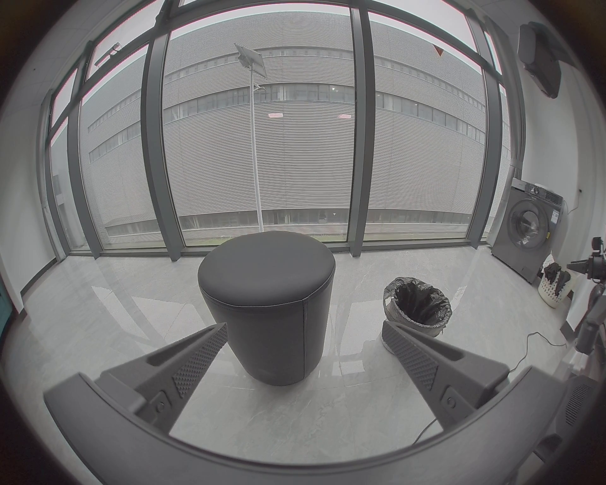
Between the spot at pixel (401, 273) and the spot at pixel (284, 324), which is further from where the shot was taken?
The spot at pixel (401, 273)
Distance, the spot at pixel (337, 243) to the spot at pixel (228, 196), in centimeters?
91.2 cm
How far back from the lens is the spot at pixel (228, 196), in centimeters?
110.1 cm
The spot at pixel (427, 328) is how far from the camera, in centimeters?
39.5 cm
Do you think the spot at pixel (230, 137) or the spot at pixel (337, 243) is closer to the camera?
The spot at pixel (230, 137)
